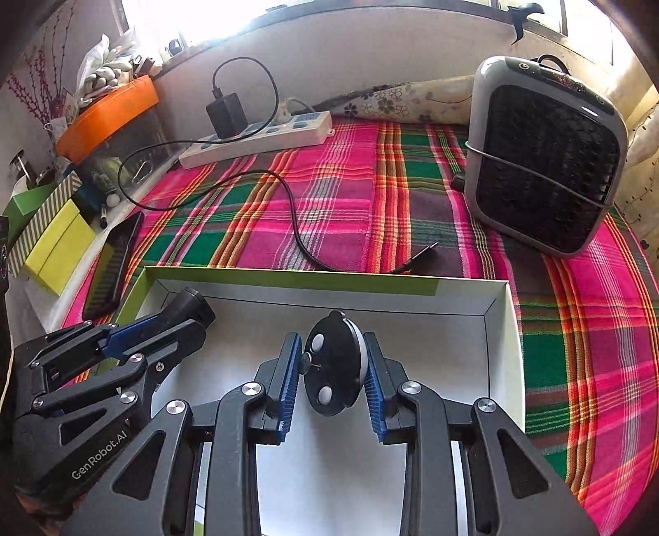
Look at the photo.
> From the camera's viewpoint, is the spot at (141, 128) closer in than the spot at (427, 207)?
no
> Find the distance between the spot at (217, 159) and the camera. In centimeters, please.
about 33.6 cm
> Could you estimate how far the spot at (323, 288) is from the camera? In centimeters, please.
about 13.5 cm
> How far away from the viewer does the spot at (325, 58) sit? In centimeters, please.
about 29.0 cm
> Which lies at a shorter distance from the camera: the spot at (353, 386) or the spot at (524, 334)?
the spot at (353, 386)
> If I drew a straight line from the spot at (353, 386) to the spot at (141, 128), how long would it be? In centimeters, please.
about 58.9 cm
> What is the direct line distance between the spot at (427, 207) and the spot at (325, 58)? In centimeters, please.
about 31.4 cm
